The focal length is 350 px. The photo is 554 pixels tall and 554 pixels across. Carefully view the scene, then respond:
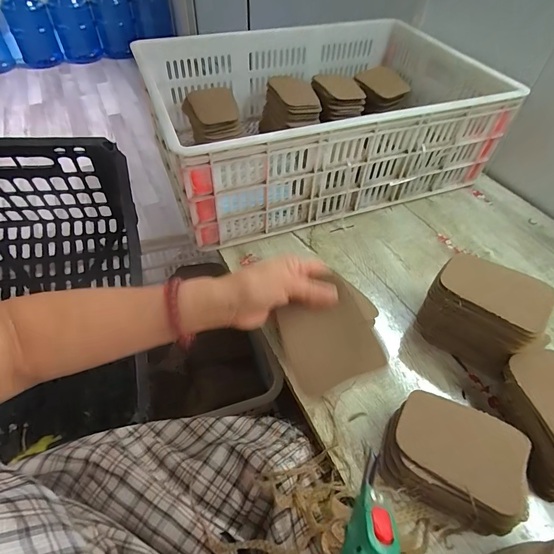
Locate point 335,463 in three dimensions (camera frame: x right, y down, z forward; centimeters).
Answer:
(6.4, 20.4, 38.7)

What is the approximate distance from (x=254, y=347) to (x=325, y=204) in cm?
32.1

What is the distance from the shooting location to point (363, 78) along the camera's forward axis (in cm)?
83.4

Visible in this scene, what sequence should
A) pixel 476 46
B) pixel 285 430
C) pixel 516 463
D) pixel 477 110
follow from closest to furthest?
pixel 516 463 → pixel 285 430 → pixel 477 110 → pixel 476 46

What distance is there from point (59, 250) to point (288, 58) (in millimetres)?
671

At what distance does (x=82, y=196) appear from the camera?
70.5 cm

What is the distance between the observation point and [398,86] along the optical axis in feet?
2.735

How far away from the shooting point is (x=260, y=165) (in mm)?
502

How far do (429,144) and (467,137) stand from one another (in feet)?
0.283

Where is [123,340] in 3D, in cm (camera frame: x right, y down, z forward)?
(-14.3, 5.9, 32.9)

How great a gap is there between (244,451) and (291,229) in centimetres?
36.6

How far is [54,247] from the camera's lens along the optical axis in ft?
2.489

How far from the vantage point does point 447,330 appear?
466 millimetres

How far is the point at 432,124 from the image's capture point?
57.7 cm

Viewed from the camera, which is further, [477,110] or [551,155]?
[551,155]

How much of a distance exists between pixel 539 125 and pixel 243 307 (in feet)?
2.225

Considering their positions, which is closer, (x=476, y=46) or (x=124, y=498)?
(x=124, y=498)

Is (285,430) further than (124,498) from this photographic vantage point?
Yes

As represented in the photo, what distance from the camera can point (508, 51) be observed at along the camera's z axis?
1028 mm

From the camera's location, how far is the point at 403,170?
63.8 centimetres

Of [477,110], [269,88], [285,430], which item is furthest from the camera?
[269,88]

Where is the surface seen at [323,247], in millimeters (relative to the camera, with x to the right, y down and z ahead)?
(81, -52, 619)

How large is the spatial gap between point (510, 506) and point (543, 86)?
691 mm
